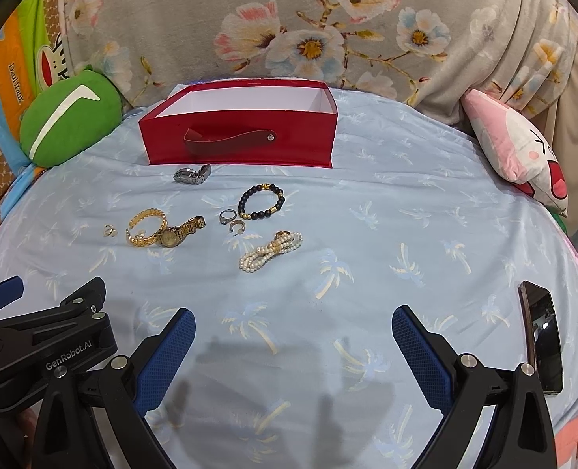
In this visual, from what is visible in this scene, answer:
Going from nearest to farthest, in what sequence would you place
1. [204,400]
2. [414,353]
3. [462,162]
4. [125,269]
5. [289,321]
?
[414,353] → [204,400] → [289,321] → [125,269] → [462,162]

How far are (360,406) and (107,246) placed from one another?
31.9 cm

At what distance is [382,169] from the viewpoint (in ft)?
1.27

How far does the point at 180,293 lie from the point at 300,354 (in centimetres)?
12.3

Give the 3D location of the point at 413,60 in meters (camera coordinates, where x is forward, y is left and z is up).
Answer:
(0.496, -0.347, 0.499)

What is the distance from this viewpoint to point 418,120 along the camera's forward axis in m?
0.55

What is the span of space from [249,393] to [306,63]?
720 mm

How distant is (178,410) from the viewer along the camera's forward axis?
134 millimetres

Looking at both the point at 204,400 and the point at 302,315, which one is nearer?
the point at 204,400

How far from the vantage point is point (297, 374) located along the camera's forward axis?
16.4 cm

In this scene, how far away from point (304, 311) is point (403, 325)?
0.12 meters

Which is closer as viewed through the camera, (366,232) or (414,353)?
(414,353)

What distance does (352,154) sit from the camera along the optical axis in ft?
1.38

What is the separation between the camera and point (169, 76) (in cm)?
54.6

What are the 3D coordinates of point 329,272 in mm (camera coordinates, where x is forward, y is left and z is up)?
(234, -40, -37)

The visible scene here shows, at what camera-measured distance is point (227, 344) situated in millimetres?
179

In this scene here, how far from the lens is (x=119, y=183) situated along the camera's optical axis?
340mm

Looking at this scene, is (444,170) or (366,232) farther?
(444,170)

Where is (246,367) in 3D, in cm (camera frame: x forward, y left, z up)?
(16.6, 3.3, -10.2)

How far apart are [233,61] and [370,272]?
0.65m

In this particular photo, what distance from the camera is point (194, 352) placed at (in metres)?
0.17

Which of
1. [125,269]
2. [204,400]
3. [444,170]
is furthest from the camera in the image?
[444,170]

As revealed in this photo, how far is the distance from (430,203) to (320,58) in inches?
19.80
